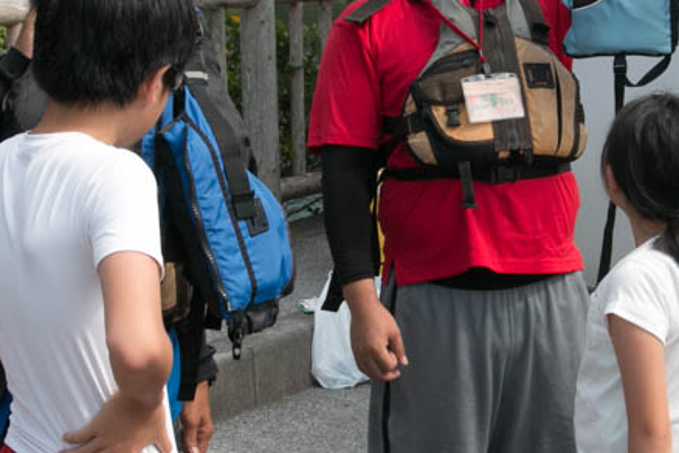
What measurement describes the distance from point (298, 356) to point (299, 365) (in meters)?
0.04

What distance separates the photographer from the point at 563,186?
3.45 metres

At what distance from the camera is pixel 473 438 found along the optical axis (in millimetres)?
3428

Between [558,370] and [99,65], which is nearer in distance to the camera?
[99,65]

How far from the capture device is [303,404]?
6.17 metres

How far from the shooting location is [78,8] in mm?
2310

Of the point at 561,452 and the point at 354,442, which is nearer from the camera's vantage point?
the point at 561,452

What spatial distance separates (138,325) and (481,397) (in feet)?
4.69

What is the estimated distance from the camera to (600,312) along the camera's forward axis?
9.34ft

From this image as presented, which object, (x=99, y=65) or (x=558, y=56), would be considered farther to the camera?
(x=558, y=56)

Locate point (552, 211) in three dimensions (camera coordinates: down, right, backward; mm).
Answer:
(-29, 431, -3413)

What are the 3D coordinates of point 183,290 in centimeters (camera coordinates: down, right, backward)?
(12, -29, -317)

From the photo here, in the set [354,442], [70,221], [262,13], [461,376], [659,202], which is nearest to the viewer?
[70,221]

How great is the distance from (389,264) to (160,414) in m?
1.27

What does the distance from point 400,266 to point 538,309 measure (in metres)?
0.30

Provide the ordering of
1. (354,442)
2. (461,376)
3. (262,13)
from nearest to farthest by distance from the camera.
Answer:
(461,376), (354,442), (262,13)

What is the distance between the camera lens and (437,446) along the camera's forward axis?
3.42 m

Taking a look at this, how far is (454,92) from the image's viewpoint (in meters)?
3.32

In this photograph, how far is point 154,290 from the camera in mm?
2168

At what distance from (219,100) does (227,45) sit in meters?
5.13

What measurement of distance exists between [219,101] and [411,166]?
0.43m

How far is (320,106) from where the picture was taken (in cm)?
345

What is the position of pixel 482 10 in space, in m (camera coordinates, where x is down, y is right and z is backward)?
(-0.44, 0.29, -3.44)
